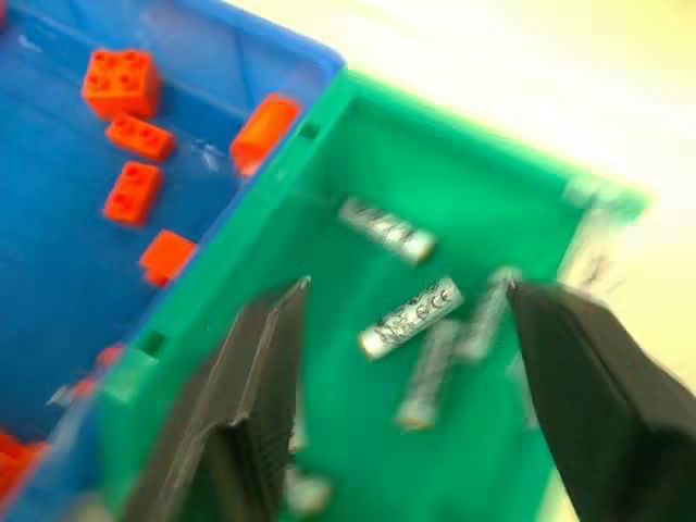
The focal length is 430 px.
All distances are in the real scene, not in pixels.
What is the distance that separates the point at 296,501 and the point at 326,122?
151mm

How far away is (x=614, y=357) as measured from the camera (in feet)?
0.215

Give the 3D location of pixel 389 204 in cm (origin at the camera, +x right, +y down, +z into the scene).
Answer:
(2.4, -2.9, 22.1)

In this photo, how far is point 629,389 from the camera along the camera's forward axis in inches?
2.41

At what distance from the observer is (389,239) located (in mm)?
219

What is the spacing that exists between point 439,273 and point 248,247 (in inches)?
4.30

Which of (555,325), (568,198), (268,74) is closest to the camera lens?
(555,325)

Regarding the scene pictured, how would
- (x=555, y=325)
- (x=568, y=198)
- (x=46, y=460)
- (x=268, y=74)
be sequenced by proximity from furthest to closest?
(x=268, y=74), (x=568, y=198), (x=46, y=460), (x=555, y=325)

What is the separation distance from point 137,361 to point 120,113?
168mm

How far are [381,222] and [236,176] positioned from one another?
0.081 metres

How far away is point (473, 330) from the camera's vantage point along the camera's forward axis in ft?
0.654

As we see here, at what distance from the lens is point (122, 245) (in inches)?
8.40

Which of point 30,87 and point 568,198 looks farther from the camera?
point 30,87

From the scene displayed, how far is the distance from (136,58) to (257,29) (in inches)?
3.48

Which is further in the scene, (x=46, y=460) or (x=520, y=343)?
(x=46, y=460)

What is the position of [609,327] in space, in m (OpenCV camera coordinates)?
(0.045, 0.011, 0.071)

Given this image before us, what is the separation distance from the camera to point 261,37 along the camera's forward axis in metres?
0.189

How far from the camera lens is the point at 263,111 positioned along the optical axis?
213mm

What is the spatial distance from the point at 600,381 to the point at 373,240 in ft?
0.536

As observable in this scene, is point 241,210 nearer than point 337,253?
Yes

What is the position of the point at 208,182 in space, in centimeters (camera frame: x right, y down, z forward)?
(-7.1, -4.2, 22.8)

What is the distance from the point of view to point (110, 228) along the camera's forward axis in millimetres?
216

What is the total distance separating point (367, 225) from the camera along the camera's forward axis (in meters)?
0.220
